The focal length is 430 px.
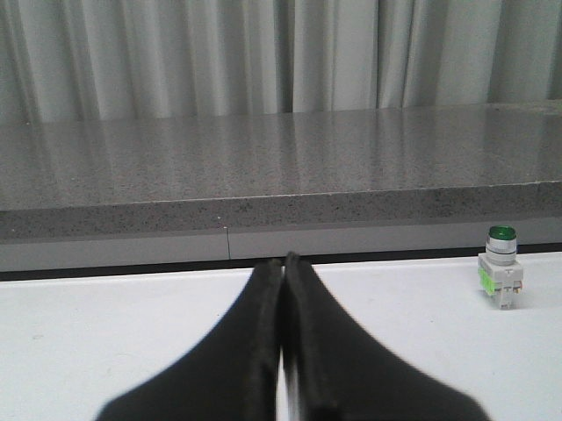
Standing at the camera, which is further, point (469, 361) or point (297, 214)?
point (297, 214)

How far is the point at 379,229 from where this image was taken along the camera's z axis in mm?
536

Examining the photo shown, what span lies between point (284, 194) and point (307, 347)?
443 mm

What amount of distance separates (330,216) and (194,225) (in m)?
0.167

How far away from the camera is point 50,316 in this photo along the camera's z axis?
1.541ft

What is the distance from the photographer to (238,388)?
0.063 meters

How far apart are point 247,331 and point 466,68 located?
1178mm

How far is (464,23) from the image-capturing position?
107.2 cm

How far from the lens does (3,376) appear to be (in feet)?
1.264

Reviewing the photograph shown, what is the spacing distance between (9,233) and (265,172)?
12.87 inches

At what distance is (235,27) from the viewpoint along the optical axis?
1.042 metres

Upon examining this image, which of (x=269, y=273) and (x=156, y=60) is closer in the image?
(x=269, y=273)

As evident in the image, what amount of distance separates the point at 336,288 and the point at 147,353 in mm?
213

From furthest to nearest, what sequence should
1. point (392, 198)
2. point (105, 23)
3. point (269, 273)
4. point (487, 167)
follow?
1. point (105, 23)
2. point (487, 167)
3. point (392, 198)
4. point (269, 273)

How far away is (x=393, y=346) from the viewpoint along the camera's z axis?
40.0 cm

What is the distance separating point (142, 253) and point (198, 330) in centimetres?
15.5

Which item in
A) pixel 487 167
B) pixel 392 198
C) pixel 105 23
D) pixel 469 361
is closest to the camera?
pixel 469 361

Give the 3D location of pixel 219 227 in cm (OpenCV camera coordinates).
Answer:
(-7.7, 4.5, 52.8)

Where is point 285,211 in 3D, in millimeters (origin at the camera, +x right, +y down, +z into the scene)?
(5, 25, 522)

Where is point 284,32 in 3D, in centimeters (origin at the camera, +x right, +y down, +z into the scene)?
(0.6, -38.5, 104.5)

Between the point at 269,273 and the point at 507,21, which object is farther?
the point at 507,21

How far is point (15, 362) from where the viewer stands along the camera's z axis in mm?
402

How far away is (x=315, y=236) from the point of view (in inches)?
21.24
